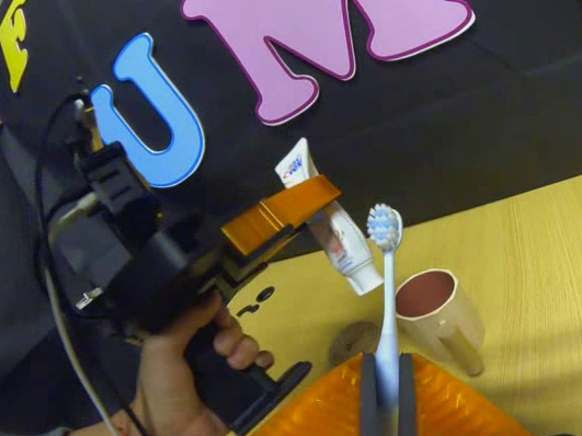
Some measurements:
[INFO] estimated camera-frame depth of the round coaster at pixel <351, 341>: 47.5 cm.
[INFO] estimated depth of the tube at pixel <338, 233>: 28.2 cm.
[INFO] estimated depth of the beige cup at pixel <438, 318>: 29.4 cm.
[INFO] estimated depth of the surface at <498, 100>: 39.3 cm.
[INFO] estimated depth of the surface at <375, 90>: 45.2 cm.
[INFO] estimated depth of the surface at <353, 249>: 27.5 cm.
